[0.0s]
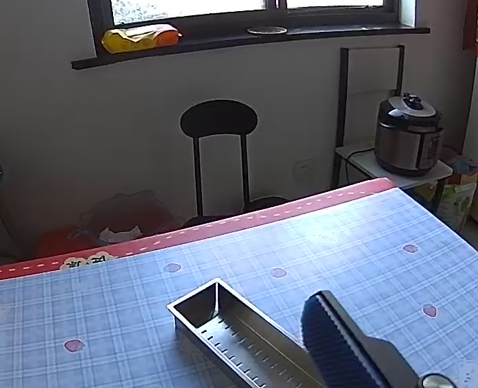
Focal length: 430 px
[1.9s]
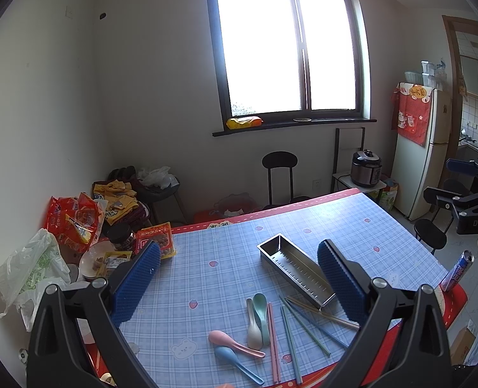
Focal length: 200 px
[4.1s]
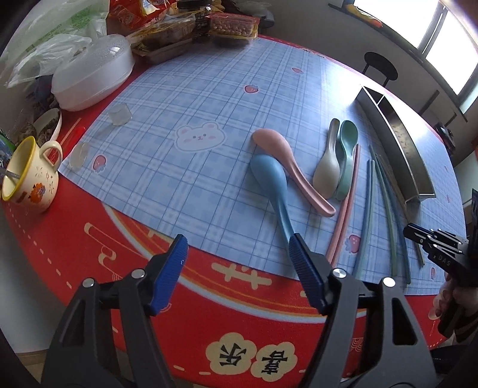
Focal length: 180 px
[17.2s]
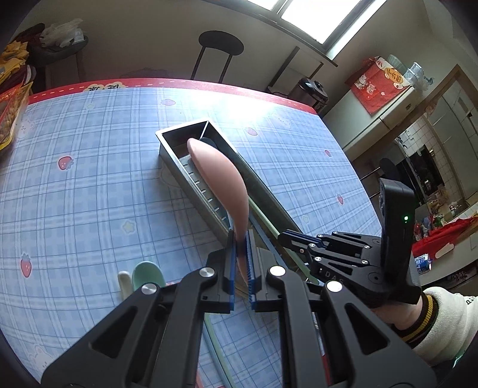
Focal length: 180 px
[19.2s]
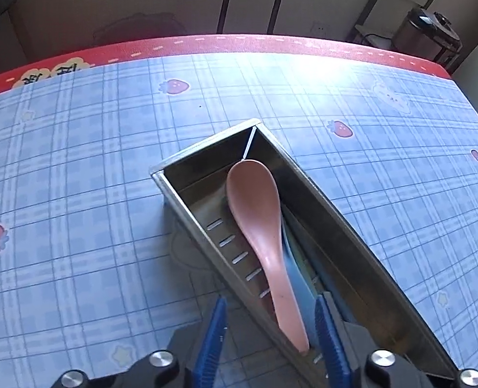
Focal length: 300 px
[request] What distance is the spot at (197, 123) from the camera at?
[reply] Roughly 0.9 ft from the viewpoint.
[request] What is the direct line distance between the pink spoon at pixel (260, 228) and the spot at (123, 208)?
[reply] The distance is about 0.4 ft.
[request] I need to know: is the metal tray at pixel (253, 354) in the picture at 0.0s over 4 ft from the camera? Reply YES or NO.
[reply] NO.
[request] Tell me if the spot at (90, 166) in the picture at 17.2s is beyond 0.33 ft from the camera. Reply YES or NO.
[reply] YES.
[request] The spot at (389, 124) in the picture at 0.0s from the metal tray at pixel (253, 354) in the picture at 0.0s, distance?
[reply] My estimate is 4.0 ft.
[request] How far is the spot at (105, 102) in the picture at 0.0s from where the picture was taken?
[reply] I'd say 4.4 ft.
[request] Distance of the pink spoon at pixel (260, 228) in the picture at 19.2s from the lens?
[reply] It's roughly 0.7 ft from the lens.
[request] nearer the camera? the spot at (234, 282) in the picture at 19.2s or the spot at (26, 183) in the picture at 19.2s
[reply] Pretty sure it's the spot at (234, 282) in the picture at 19.2s.
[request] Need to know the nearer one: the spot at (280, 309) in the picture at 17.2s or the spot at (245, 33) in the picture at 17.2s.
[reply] The spot at (280, 309) in the picture at 17.2s is closer to the camera.
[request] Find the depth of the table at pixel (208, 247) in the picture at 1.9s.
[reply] Estimated at 2.2 ft.
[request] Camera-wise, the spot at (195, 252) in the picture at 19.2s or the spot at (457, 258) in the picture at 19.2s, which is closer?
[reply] The spot at (195, 252) in the picture at 19.2s is the nearer one.
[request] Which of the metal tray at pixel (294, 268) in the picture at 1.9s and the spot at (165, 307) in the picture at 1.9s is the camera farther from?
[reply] Farther: the metal tray at pixel (294, 268) in the picture at 1.9s
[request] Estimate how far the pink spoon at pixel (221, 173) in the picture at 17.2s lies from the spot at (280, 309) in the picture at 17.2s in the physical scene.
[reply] They're about 0.2 ft apart.
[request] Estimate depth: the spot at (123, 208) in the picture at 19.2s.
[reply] Its depth is about 0.7 ft.
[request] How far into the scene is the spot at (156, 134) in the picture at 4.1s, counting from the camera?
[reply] I'd say 0.8 ft.
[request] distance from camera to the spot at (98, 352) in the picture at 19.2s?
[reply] It's 0.6 ft away.
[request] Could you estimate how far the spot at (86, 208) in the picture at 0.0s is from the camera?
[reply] It's about 4.8 ft away.
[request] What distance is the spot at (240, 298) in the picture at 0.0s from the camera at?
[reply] Somewhere near 2.0 ft.
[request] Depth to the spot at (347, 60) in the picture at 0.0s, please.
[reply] I'd estimate 5.5 ft.
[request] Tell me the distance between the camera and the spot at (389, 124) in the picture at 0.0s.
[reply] That's 5.1 ft.
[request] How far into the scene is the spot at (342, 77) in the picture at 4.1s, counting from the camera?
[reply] That's 1.2 ft.
